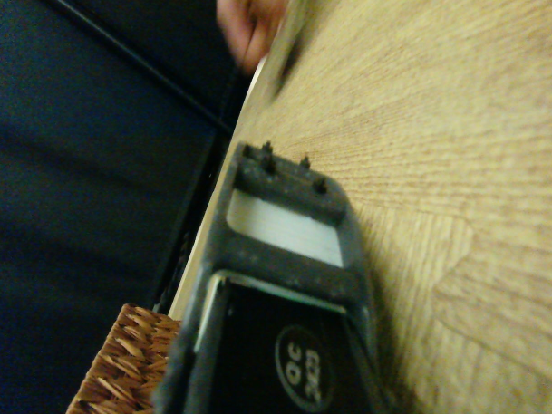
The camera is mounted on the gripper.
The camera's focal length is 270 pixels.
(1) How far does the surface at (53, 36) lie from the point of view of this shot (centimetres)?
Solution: 59.3 centimetres
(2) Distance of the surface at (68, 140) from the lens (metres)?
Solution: 0.638 metres
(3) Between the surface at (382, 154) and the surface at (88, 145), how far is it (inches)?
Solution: 30.7 inches
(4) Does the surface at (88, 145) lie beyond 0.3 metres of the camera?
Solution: yep
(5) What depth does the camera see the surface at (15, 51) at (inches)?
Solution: 22.1 inches
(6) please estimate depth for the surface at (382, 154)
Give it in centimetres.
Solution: 10.3 centimetres
